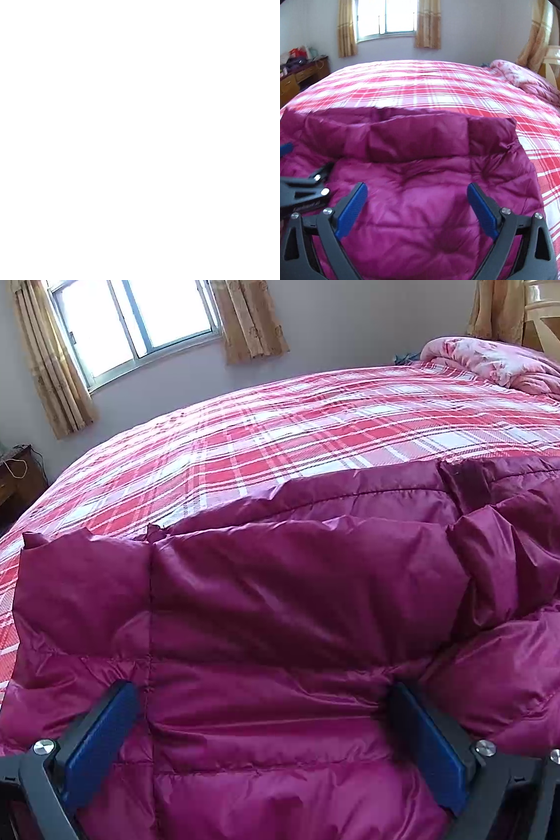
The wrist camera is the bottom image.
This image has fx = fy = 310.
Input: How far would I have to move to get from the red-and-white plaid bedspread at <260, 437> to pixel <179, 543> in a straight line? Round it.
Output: 13 inches
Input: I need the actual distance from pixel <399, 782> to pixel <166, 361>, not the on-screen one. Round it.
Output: 84 inches
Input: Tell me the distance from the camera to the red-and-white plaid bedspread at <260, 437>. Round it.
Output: 16 inches
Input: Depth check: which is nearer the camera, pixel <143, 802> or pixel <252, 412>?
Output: pixel <143, 802>
